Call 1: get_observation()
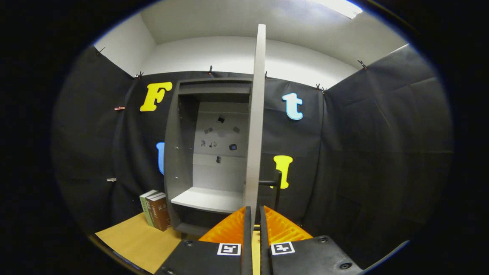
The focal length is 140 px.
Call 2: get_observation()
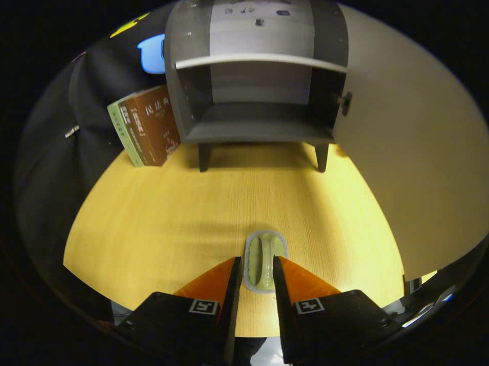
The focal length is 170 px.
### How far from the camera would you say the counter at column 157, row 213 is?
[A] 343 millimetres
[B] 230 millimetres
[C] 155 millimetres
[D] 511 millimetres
A

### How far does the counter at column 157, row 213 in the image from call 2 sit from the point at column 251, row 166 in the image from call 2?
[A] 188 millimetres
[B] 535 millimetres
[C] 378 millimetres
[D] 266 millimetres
D

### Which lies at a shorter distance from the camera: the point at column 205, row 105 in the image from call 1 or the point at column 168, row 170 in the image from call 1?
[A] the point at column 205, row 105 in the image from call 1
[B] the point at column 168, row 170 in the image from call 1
B

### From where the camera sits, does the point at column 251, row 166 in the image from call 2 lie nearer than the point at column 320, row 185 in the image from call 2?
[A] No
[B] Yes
A

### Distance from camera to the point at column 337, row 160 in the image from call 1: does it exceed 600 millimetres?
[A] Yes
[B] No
A

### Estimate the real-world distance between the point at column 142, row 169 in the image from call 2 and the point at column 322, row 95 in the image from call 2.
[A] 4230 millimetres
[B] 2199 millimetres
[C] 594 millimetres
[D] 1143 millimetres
C

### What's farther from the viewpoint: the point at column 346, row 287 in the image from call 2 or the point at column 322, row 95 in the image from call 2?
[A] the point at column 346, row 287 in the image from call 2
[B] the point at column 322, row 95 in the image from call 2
B

